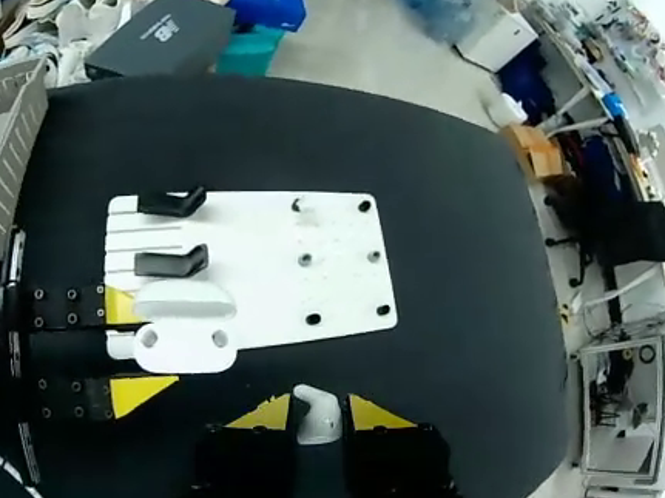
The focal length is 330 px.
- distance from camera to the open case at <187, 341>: 13.6 cm
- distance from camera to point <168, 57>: 51.0 cm
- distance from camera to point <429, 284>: 39.3 cm
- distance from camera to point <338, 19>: 181.4 cm
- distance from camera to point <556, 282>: 178.7 cm
